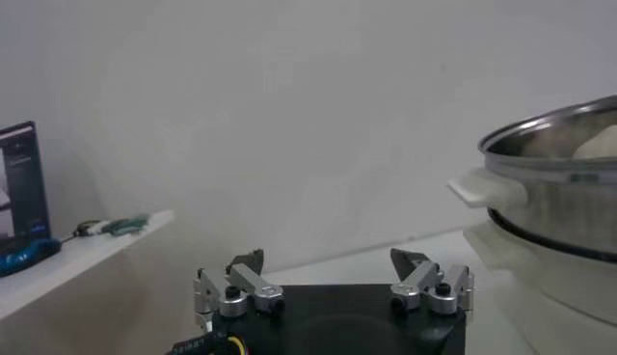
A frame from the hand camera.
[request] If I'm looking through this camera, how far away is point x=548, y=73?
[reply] 57.4 centimetres
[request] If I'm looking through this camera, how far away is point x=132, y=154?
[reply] 70.3 centimetres
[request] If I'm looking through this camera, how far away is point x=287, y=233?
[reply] 69.6 centimetres
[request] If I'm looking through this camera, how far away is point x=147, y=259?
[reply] 75.0 centimetres
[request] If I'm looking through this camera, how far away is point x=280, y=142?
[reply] 65.8 centimetres
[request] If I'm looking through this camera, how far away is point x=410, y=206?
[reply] 65.4 centimetres
